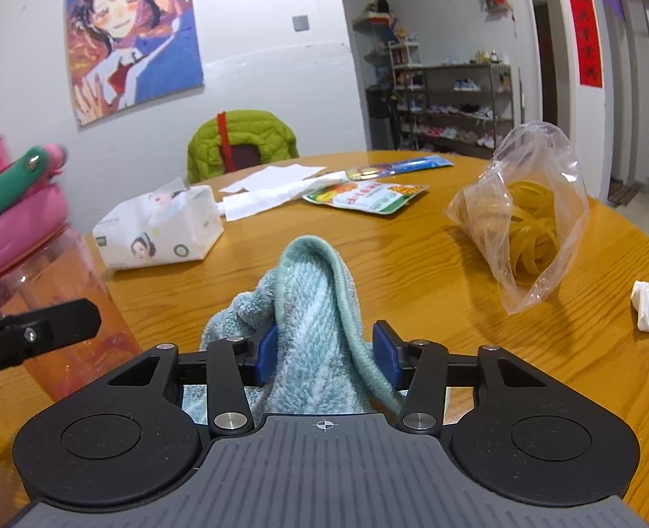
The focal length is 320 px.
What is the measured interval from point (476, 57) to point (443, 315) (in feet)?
9.618

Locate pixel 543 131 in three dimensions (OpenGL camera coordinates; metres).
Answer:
(0.133, 0.080, -0.149)

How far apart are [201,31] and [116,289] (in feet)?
4.701

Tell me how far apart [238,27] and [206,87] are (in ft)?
1.154

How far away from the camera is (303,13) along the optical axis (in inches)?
50.82

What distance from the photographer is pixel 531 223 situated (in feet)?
0.669

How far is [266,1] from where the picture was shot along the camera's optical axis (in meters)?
1.190

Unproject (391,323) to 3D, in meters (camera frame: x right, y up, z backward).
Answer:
(0.046, -0.042, -0.217)

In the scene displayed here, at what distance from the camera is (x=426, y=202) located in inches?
14.84

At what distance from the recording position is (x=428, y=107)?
2.946 metres

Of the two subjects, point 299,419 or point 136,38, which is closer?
point 299,419

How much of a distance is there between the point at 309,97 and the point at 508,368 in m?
1.698

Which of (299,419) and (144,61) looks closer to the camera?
(299,419)

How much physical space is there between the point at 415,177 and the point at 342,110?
135.0 cm

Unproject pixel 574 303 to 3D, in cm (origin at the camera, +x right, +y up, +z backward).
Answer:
(18.4, -3.1, -18.2)

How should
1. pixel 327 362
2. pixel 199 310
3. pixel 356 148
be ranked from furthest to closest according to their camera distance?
pixel 356 148, pixel 199 310, pixel 327 362

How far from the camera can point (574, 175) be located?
0.140 meters

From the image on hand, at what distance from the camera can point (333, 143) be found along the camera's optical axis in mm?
1666

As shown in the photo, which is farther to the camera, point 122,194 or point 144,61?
point 122,194

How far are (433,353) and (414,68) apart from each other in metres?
3.569

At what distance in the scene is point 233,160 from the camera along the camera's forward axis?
52.74 inches

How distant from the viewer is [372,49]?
9.817ft

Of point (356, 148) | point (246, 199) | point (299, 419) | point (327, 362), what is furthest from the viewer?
point (356, 148)
